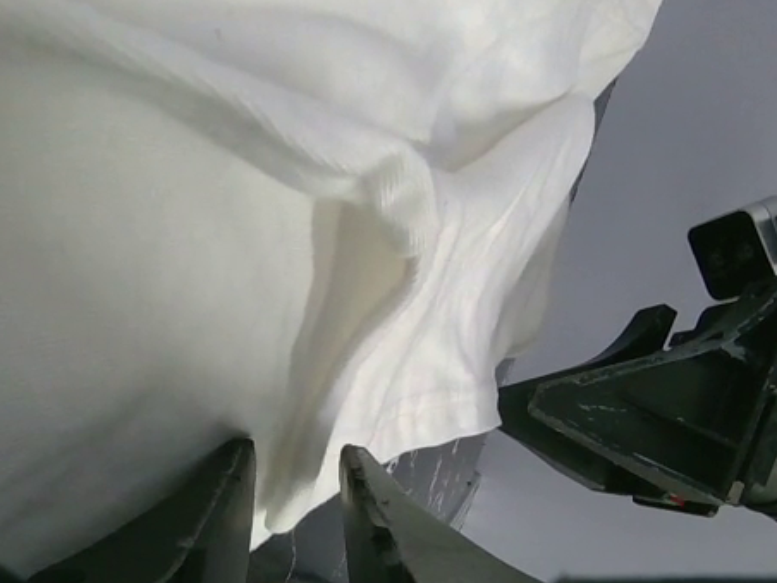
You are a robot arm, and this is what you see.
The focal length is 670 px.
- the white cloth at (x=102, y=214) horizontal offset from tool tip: 2.2 centimeters left
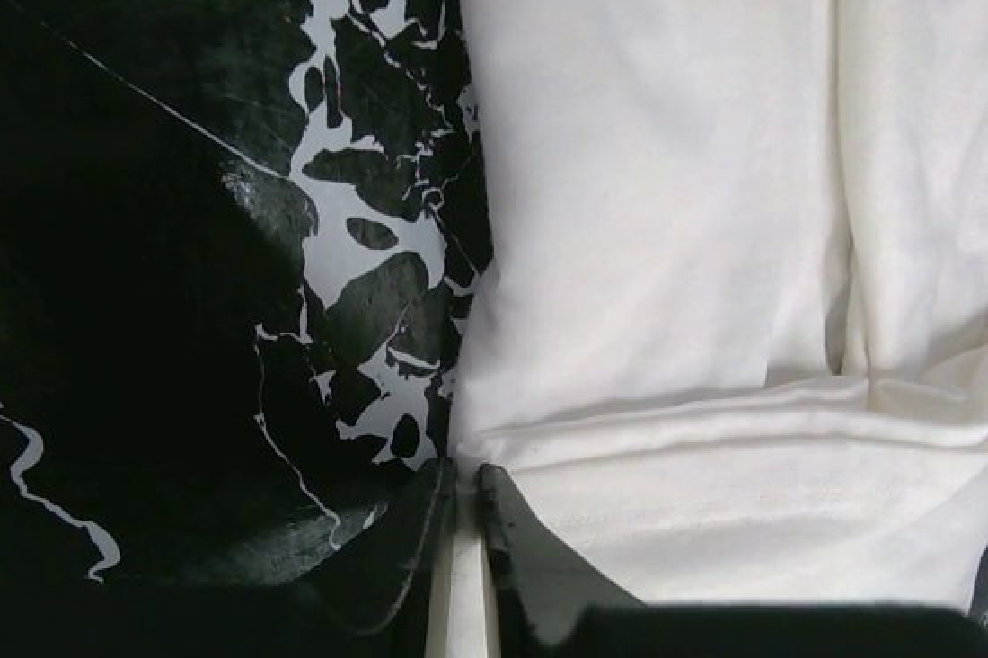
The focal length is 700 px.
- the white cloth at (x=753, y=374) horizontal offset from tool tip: 7.1 centimeters right
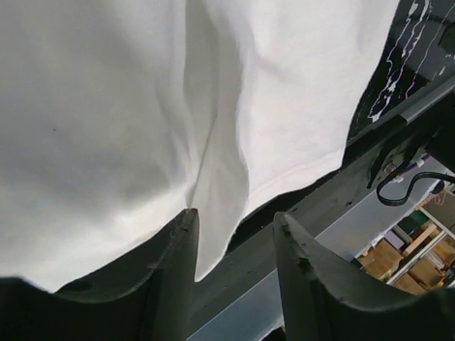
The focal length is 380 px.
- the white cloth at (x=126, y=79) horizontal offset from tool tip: 3.3 centimeters left
